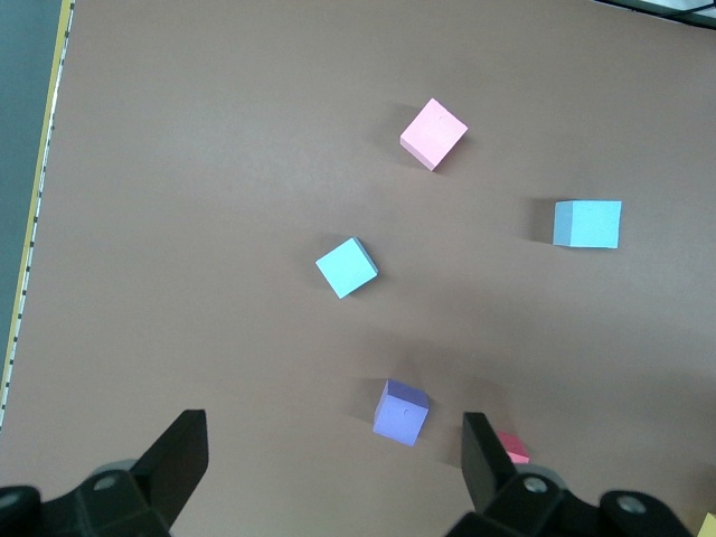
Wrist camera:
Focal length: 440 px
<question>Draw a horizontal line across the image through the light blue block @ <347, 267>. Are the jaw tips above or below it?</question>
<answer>below</answer>
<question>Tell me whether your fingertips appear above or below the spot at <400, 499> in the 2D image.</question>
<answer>above</answer>
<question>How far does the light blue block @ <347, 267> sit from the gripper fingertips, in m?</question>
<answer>0.420 m</answer>
